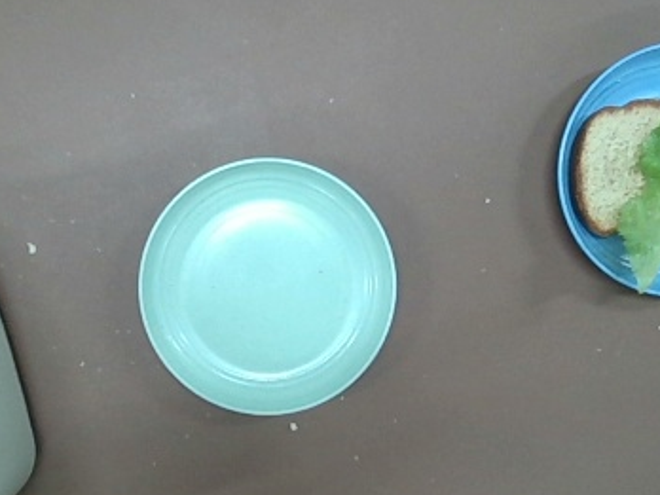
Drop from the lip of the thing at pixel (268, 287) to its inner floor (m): 0.015
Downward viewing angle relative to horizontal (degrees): 83
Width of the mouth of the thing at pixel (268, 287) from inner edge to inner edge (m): 0.184
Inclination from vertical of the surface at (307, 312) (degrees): 88
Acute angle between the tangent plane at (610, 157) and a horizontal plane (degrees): 4
